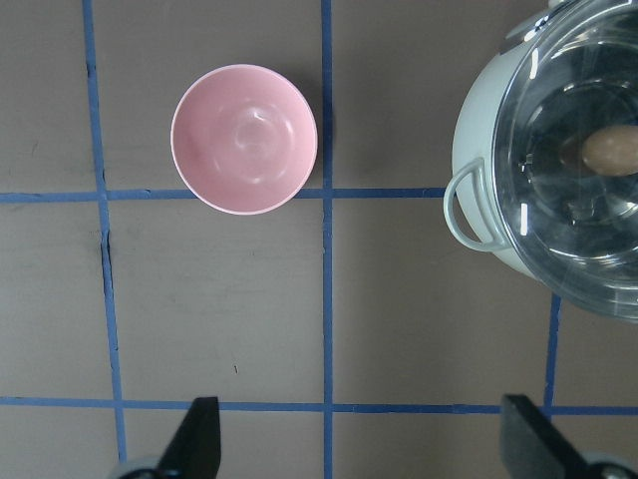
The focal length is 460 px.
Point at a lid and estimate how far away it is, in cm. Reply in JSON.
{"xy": [565, 179], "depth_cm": 41.7}
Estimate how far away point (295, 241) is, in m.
0.487
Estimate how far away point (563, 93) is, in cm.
40.6
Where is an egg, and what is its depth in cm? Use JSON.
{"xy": [610, 152], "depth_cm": 38.6}
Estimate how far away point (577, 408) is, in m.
0.499
